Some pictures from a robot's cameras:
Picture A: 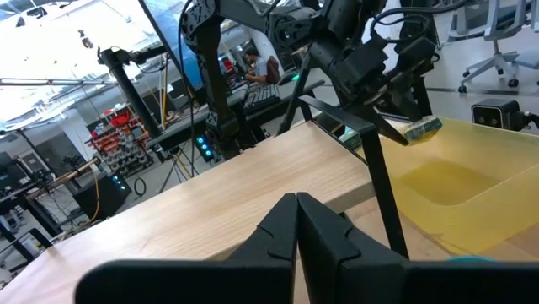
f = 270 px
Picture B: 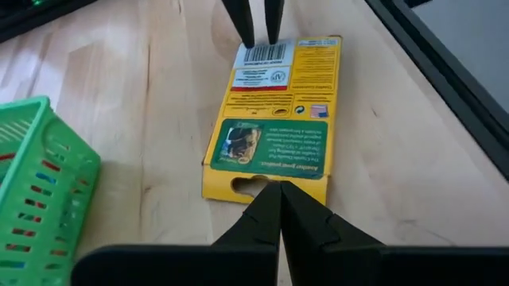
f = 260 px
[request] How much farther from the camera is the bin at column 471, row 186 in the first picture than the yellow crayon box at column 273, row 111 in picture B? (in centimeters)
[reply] 16.9
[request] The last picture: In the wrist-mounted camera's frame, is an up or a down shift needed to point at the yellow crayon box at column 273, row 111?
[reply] up
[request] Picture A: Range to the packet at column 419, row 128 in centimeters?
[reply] 37.9
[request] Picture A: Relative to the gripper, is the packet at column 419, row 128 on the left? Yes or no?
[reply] No
